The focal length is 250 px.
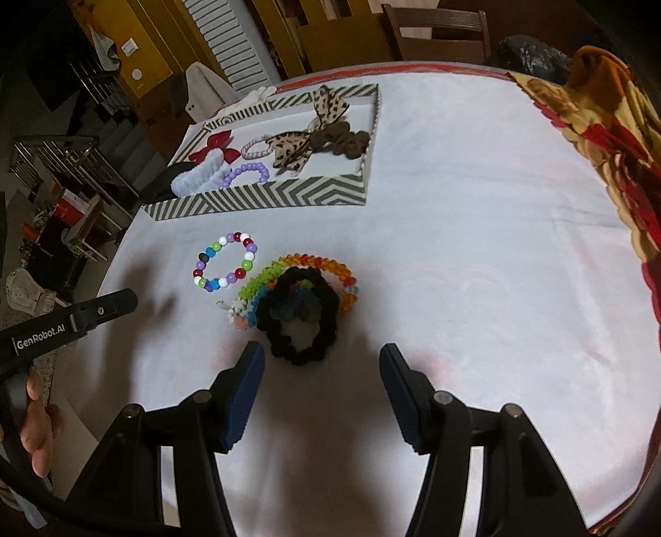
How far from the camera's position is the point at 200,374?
0.188 m

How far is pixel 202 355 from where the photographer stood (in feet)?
0.643

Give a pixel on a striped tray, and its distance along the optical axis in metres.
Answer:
(265,198), 0.237 metres

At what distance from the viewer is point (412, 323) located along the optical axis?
0.160 meters

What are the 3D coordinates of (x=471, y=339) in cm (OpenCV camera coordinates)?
(10.0, 3.8, 14.2)

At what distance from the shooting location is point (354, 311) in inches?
6.93

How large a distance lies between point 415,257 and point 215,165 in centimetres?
26.4

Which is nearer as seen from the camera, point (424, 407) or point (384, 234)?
point (424, 407)

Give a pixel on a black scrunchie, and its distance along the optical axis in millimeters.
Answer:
(300, 316), 182 millimeters

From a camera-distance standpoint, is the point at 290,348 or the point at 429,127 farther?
the point at 429,127

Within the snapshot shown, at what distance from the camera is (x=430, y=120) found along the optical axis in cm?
26.0

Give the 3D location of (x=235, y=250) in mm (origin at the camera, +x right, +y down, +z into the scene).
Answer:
(-83, -32, 239)

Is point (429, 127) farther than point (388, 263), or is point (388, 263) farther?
point (429, 127)

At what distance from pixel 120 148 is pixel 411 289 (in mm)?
3174

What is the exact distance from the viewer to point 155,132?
865 millimetres

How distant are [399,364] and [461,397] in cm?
7.5

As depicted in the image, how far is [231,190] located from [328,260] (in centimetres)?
12.7

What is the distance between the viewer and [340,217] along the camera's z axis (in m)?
0.219

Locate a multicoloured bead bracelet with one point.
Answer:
(225, 261)

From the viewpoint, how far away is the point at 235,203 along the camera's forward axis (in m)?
0.255
